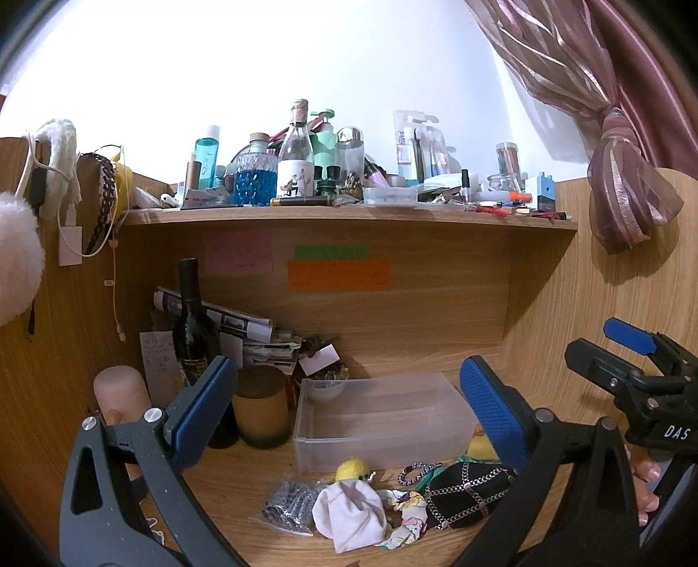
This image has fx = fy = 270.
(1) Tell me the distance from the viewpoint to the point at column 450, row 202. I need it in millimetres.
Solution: 328 mm
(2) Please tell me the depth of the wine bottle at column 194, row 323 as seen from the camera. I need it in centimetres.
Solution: 31.5 cm
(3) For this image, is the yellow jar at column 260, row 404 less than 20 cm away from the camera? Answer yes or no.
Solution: No
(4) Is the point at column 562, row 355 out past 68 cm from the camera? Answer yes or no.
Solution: No
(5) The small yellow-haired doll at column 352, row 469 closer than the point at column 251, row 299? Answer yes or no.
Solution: Yes
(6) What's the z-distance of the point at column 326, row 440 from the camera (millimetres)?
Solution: 288 mm
